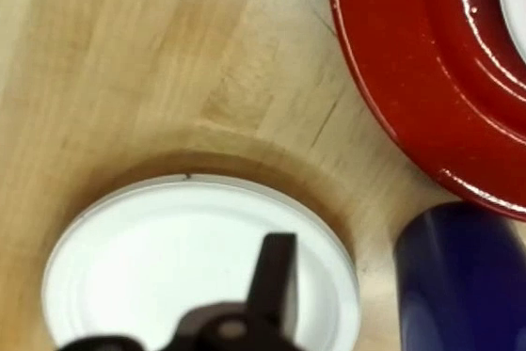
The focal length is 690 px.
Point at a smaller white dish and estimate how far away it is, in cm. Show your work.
Pixel: (153, 256)
Edge pixels: (52, 255), (355, 275)
Size in pixels = sqrt((355 - 52)**2 + (275 - 255)**2) = 304 px
Real size ~ 14.0 cm
Depth = focal length * real size / size in pixels = 690 * 14.0 / 304 = 31.8 cm
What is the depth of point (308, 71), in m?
0.297
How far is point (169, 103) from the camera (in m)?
0.301
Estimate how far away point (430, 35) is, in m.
0.279
